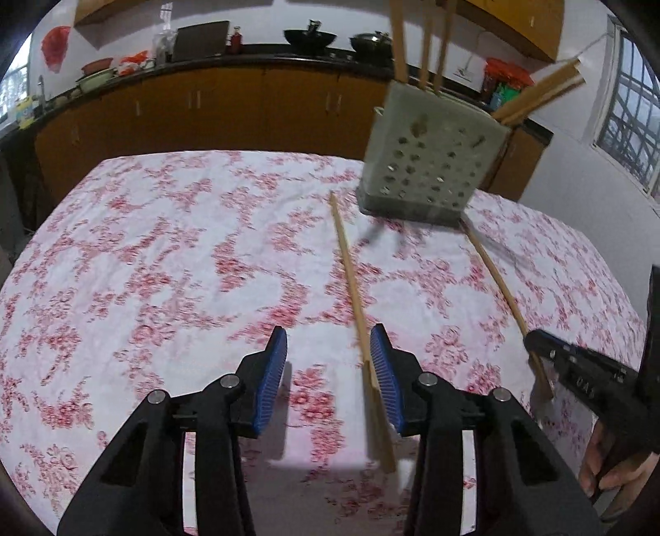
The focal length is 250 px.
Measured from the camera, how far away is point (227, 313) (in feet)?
0.532

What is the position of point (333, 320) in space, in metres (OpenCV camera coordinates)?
(0.003, 0.037, 0.173)

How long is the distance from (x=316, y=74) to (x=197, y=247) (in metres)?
1.245

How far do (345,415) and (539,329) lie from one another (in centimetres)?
18.7

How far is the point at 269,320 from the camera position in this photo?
0.541 feet

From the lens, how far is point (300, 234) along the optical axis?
0.228 m

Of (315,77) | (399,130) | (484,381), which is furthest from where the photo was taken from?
(315,77)

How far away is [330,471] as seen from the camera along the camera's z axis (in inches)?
4.13

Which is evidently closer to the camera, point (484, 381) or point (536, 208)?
point (484, 381)

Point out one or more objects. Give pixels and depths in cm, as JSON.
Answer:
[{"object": "table", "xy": [164, 256], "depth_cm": 18.4}, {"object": "grey perforated utensil holder", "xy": [429, 164], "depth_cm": 22.4}]

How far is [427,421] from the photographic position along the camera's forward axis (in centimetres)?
6.2

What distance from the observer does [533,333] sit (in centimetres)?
16.9

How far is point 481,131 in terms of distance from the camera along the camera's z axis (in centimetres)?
18.9

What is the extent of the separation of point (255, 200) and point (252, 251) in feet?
0.254

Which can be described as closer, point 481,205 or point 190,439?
point 190,439

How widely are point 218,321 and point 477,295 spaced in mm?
223

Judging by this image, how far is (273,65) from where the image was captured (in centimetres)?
94.6

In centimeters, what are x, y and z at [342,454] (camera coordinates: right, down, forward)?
(0.7, 10.3, 11.3)
